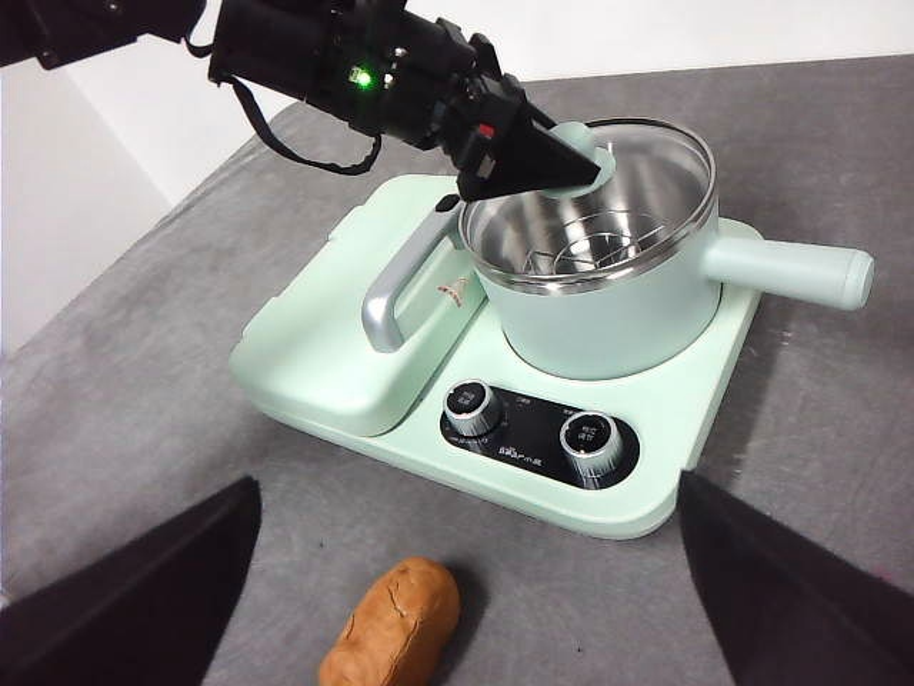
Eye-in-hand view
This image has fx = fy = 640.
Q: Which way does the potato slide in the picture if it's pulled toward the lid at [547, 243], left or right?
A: right
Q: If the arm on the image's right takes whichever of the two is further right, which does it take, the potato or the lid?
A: the lid
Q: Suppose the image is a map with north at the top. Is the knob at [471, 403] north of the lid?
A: no
